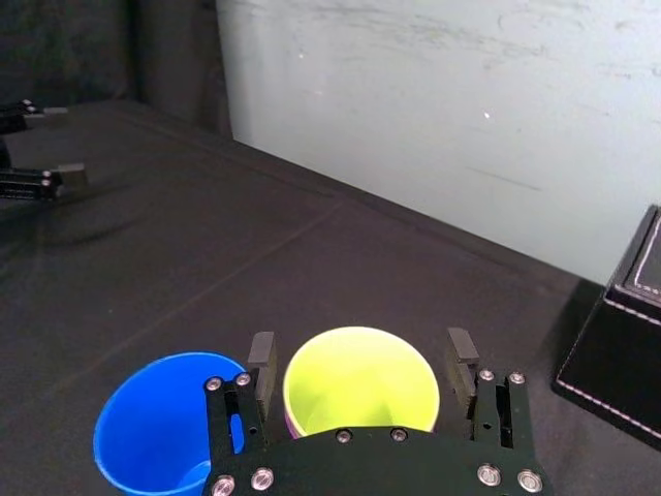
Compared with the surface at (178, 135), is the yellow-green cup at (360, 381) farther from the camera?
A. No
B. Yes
A.
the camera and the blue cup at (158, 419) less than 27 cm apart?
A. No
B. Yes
B.
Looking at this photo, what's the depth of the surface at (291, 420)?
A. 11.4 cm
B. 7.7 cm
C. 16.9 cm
C.
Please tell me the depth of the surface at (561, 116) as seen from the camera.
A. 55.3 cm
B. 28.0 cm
A.
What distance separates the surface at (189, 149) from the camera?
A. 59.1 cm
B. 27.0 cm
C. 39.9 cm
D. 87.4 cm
A.
